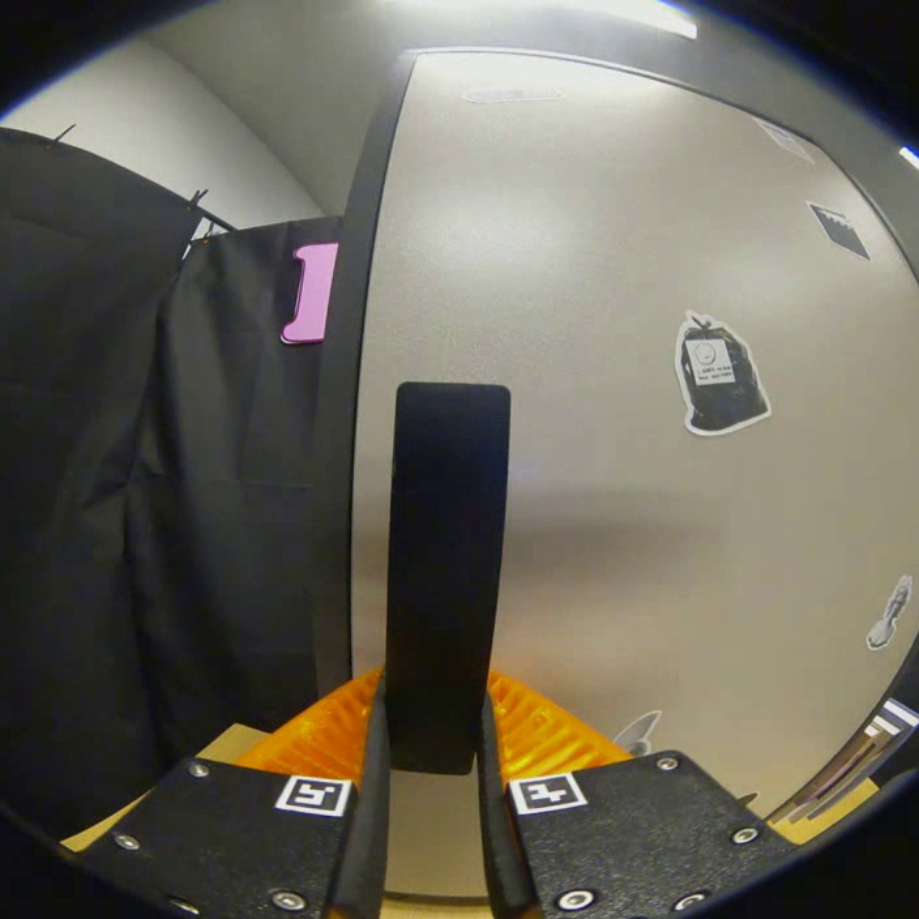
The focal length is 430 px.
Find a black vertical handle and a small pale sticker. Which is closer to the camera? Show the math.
Black vertical handle: at (448, 413), depth ≈ 10.8 cm
Small pale sticker: at (709, 354), depth ≈ 13.7 cm
Comparison: 10.8 < 13.7
Answer: black vertical handle
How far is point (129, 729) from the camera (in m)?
0.65
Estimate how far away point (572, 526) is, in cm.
14.5
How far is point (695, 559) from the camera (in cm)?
14.2
